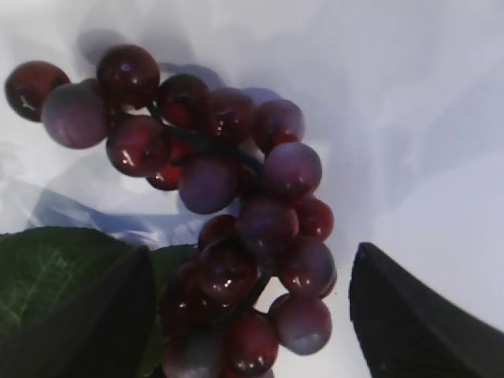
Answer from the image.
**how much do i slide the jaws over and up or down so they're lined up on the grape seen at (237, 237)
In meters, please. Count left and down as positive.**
0.004, -0.008

